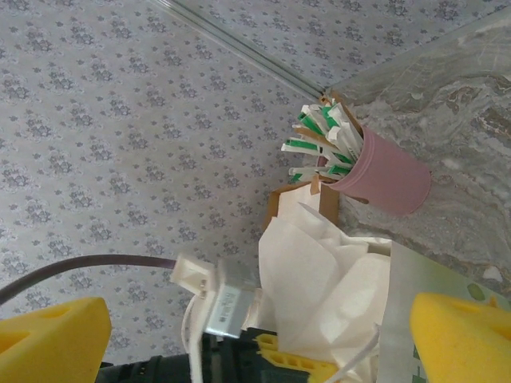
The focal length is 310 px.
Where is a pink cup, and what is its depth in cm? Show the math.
Pixel: (387, 179)
Opposite edges: (370, 203), (401, 149)
Span in the image = √((401 - 370)² + (203 - 149)²) = 62 px
Actual span ≈ 9.9 cm
Distance from the camera = focal length · actual span / span in the image = 310 · 9.9 / 62 = 49.5 cm
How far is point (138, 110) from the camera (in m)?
0.755
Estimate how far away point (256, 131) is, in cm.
89.6
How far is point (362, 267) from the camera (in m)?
0.249
